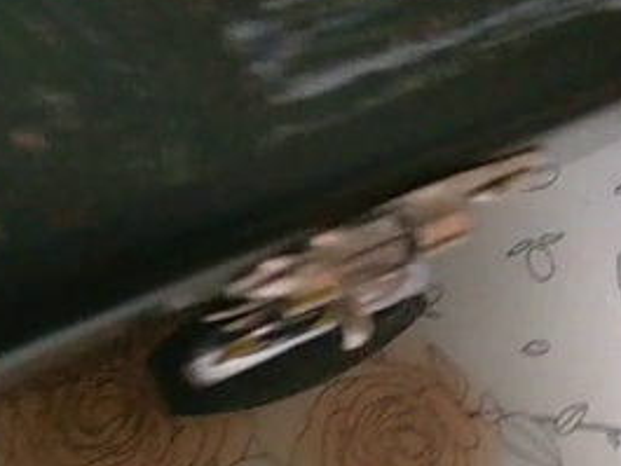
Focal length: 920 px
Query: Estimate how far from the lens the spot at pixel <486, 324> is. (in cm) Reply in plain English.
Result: The z-distance from the camera to the spot at pixel <486, 324> is 14.3 cm.
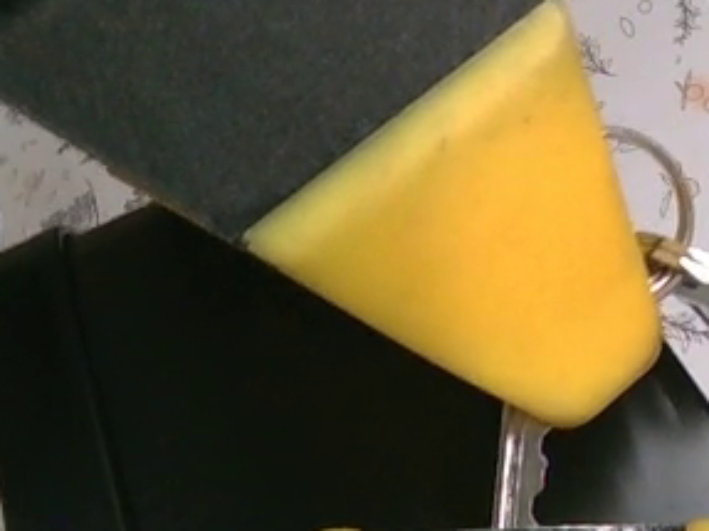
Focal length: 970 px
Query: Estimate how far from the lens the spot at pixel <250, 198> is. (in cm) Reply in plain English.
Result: The z-distance from the camera to the spot at pixel <250, 198> is 8.6 cm.
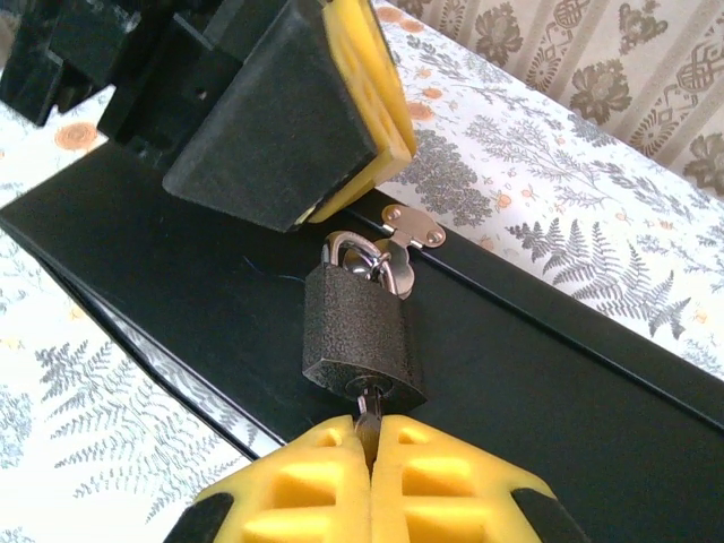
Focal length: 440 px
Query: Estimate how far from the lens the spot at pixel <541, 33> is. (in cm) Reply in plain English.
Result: The z-distance from the camera to the spot at pixel <541, 33> is 49.5 cm.
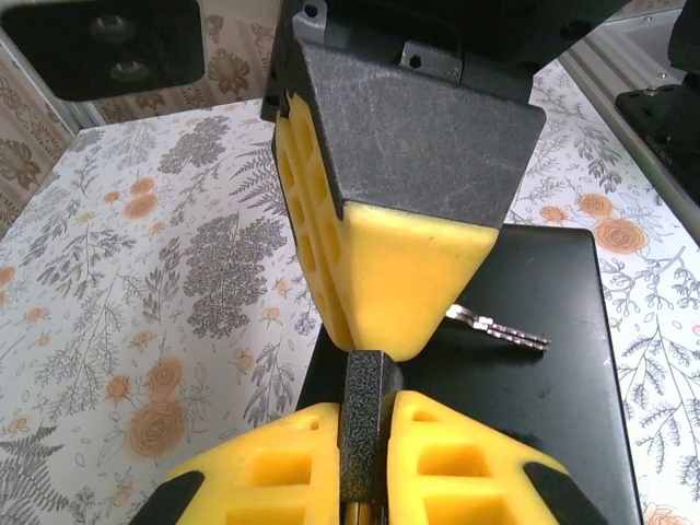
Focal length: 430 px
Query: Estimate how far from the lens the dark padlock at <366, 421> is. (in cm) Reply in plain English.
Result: The z-distance from the camera to the dark padlock at <366, 421> is 8.0 cm.
